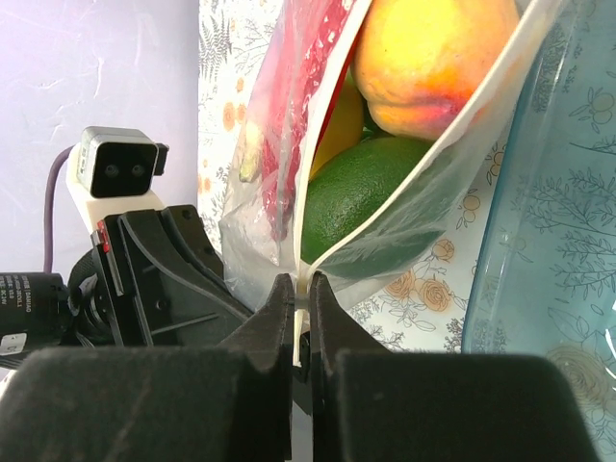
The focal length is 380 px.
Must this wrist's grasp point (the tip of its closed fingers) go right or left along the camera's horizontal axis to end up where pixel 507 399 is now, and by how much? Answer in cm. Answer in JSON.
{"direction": "right", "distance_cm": 1.8}

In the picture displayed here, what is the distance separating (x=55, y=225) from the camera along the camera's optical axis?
60.9 centimetres

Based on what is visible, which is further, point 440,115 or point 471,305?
point 471,305

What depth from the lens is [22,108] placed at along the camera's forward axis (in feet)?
1.765

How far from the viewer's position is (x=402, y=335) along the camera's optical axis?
1.124 feet

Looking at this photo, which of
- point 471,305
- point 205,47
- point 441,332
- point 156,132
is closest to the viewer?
point 471,305

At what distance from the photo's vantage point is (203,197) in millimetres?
677

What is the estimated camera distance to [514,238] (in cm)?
25.4

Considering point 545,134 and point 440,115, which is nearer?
point 440,115

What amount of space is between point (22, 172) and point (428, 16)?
0.635m

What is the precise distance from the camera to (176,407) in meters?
0.031

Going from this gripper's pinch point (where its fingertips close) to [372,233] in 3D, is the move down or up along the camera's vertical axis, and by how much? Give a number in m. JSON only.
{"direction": "up", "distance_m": 0.020}

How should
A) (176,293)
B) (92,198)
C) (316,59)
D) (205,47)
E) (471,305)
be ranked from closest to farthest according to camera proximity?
(316,59) → (176,293) → (92,198) → (471,305) → (205,47)

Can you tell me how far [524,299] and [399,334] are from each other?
121mm

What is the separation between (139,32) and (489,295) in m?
0.628

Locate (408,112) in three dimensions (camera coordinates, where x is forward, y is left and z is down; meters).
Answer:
(0.161, -0.043, -0.053)

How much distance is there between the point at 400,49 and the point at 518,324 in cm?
20.5

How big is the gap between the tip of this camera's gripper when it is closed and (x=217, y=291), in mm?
70

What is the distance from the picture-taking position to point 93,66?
57.2 centimetres

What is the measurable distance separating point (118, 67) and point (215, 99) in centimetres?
16.1

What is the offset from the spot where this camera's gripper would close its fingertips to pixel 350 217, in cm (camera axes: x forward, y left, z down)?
(2.6, -2.1, -2.8)

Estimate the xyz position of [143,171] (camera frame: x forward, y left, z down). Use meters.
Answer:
(0.261, 0.114, -0.044)

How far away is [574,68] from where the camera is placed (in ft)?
0.706

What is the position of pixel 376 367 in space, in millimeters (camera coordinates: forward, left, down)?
(33, -6, 12)

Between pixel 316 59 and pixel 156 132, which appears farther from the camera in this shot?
pixel 156 132

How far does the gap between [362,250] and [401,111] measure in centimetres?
6.3

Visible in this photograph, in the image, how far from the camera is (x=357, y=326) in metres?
0.092
